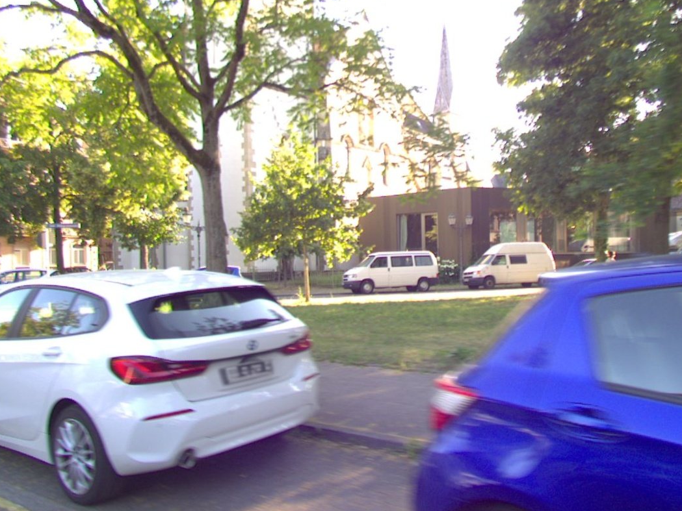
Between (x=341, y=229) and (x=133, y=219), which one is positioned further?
(x=133, y=219)

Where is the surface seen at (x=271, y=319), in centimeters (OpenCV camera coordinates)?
(-49, 44, 464)

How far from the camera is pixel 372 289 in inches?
1219

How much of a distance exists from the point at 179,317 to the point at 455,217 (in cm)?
3512

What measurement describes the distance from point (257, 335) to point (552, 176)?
16397 millimetres

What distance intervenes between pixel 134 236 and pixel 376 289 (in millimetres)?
12330

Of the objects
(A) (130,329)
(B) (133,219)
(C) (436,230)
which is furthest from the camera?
(C) (436,230)

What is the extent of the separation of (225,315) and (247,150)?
3647 centimetres

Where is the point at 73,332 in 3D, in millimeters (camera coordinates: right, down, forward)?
(-1762, 499, 4412)

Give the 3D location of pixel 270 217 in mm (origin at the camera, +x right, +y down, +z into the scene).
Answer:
(-2516, -1330, 23727)

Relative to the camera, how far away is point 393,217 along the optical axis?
4146 cm

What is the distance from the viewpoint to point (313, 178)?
23.9m

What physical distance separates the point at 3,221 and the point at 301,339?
3196 centimetres

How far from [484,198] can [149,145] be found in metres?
24.1

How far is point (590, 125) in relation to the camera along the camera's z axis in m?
16.2

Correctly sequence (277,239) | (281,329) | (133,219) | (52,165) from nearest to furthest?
(281,329) < (277,239) < (133,219) < (52,165)

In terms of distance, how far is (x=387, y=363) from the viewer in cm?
815

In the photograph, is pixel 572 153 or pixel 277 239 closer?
pixel 572 153

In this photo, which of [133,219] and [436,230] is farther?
[436,230]

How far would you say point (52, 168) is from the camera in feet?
177

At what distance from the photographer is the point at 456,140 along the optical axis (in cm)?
1490

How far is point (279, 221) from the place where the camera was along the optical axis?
958 inches

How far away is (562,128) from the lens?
18.3m
